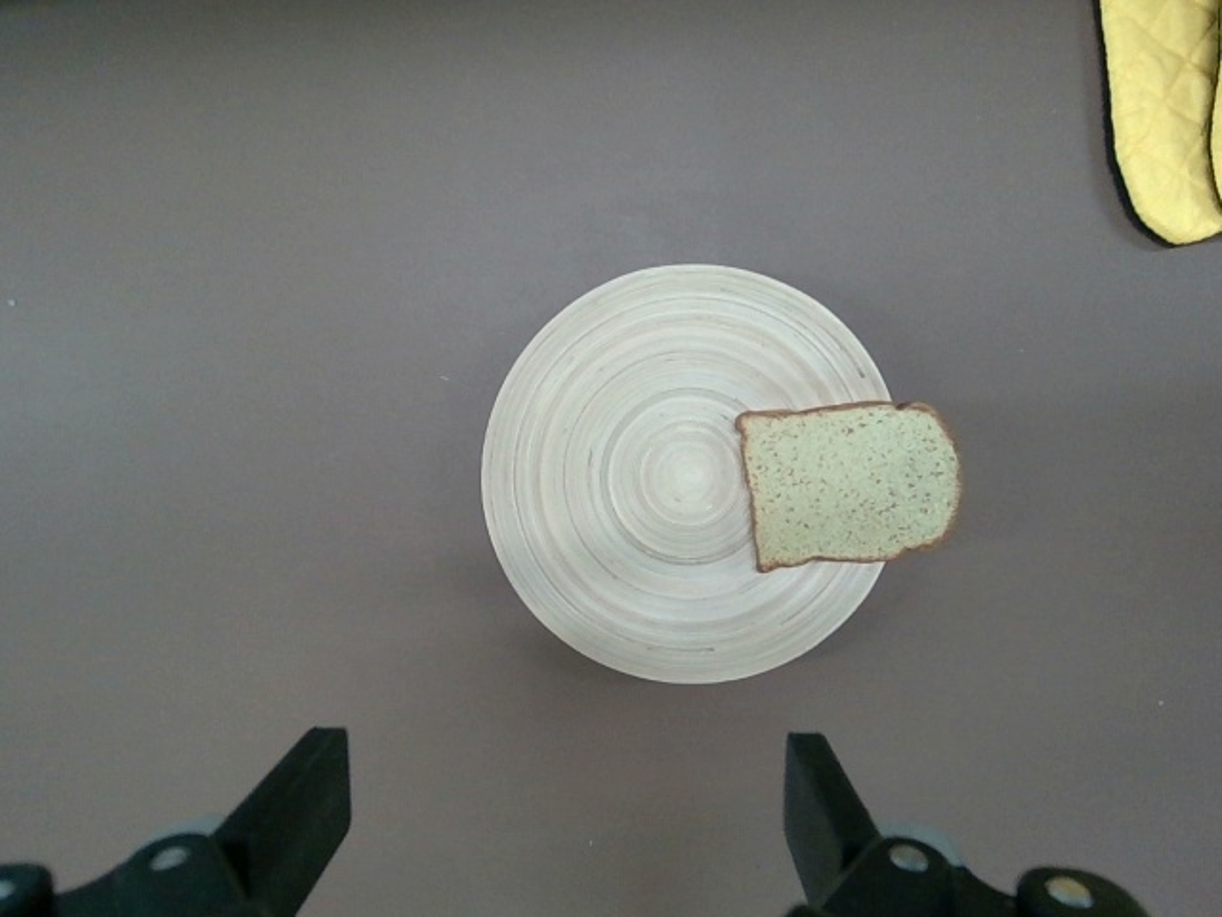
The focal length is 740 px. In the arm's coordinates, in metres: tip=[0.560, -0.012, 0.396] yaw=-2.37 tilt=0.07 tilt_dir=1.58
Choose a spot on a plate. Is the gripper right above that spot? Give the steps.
Plate: pixel (631, 478)
Going straight down, the gripper lands at: (628, 478)
Offset right in the picture ≈ 0.002 m
Offset up in the picture ≈ -0.001 m
Picture right, in the arm's axes = (cos(yaw), sin(yaw)) = (cos(-2.37), sin(-2.37)) = (-0.717, -0.697)
Picture up, in the arm's axes = (-sin(yaw), cos(yaw)) = (0.697, -0.717)
Move = offset right × picture right + offset up × picture up = 0.002 × (-0.717, -0.697) + (-0.001) × (0.697, -0.717) = (-0.002, -0.001) m
New position = tip + move = (0.560, -0.012) + (-0.002, -0.001) = (0.558, -0.013) m
Length of the move = √((-0.002)² + (-0.001)²) = 0.002 m
Lined up (within 0.02 m)? 0.002 < 0.02, so yes
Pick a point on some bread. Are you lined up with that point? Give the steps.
Bread: pixel (850, 484)
Going straight down, the gripper lands at: (628, 478)
Offset right in the picture ≈ 0.152 m
Offset up in the picture ≈ 0.000 m
Picture right, in the arm's axes = (cos(yaw), sin(yaw)) = (cos(-2.37), sin(-2.37)) = (-0.717, -0.697)
Picture up, in the arm's axes = (-sin(yaw), cos(yaw)) = (0.697, -0.717)
Move = offset right × picture right + offset up × picture up = 0.152 × (-0.717, -0.697) + 0.000 × (0.697, -0.717) = (-0.109, -0.106) m
New position = tip + move = (0.560, -0.012) + (-0.109, -0.106) = (0.451, -0.118) m
Length of the move = √((-0.109)² + (-0.106)²) = 0.152 m
Lined up (within 0.02 m)? 0.152 ≥ 0.02, so no
